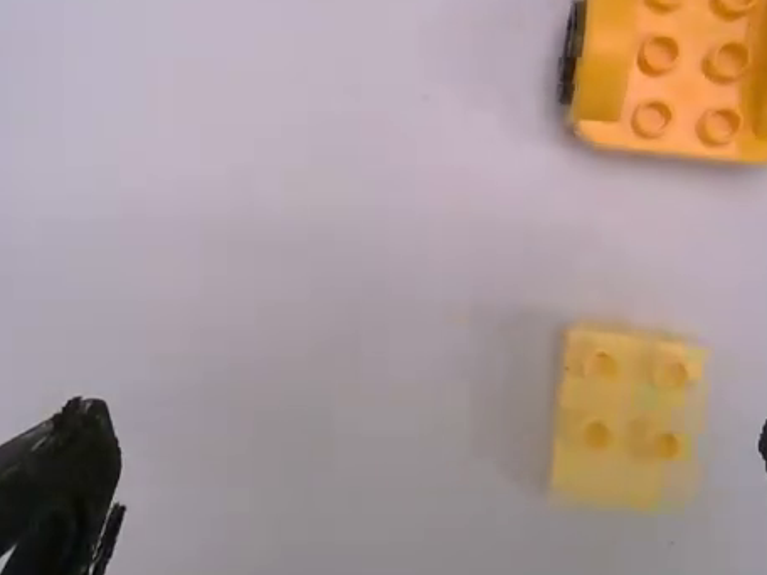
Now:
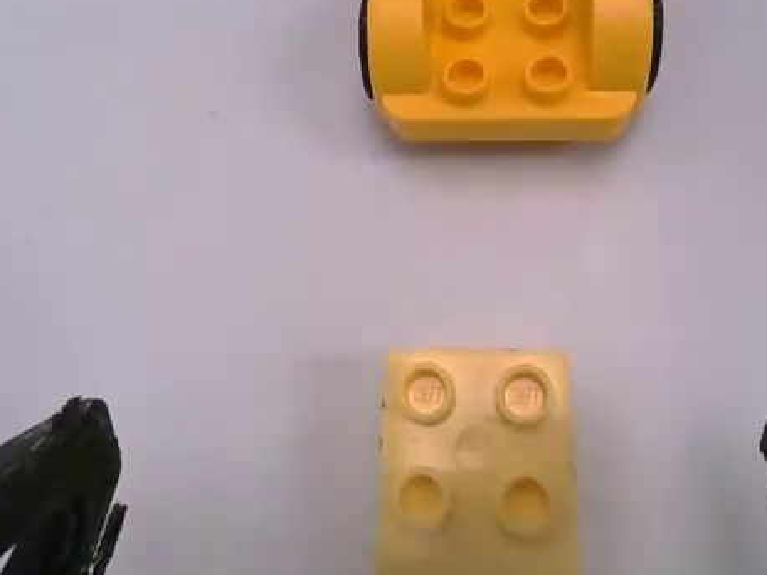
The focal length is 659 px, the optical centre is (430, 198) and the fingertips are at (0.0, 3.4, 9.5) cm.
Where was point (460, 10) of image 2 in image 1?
[656, 51]
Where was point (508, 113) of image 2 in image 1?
[683, 149]
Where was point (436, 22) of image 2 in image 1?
[633, 59]
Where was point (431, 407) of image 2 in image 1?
[605, 379]
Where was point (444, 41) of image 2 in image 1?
[637, 76]
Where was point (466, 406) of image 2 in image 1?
[630, 381]
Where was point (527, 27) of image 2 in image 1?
[711, 74]
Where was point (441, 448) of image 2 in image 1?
[611, 408]
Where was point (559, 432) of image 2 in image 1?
[694, 406]
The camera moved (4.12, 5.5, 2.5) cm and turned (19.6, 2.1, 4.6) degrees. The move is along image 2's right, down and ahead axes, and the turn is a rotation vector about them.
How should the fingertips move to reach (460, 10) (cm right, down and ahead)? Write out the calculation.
In image 1: (656, 51)
Lens distortion: small
Corrected for the turn = (656, 51) rotated by (-19.6, -2.1, -4.6) degrees = (622, 263)
Shift in y = 263 - 10 = 253 px
Pixels from centre = 263 - 198 = 65 px
Depth = (focal length * move down - pixels from centre * move ahead) / shift = (659 * 5.5 - 65 * 2.5) / 253 = (3624.5 - 162.5) / 253 = 3462 / 253 = 13.7 cm
Right of the camera = (x - centre x) * depth / focal length = (460 - 430) * 13.7 / 659 = 0.6 cm
Down from the camera = (y - centre y) * depth / focal length = (10 - 198) * 13.7 / 659 = -3.9 cm
Offset = (right, down, depth) - fingertips = (0.6, -3.9, 13.7) - (0.0, 3.4, 9.5) = (0.6, -7.3, 4.2) cm
Between the fingers? no
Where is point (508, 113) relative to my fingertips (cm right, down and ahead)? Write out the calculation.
In image 1: (683, 149)
Lens distortion: small
Corrected for the turn = (683, 149) rotated by (-19.6, -2.1, -4.6) degrees = (667, 358)
Shift in y = 358 - 113 = 245 px
Pixels from centre = 358 - 198 = 160 px
Depth = (focal length * move down - pixels from centre * move ahead) / shift = (659 * 5.5 - 160 * 2.5) / 245 = (3624.5 - 400) / 245 = 3224.5 / 245 = 13.2 cm
Right of the camera = (x - centre x) * depth / focal length = (508 - 430) * 13.2 / 659 = 1.6 cm
Down from the camera = (y - centre y) * depth / focal length = (113 - 198) * 13.2 / 659 = -1.7 cm
Offset = (right, down, depth) - fingertips = (1.6, -1.7, 13.2) - (0.0, 3.4, 9.5) = (1.6, -5.1, 3.7) cm
Between the fingers? no
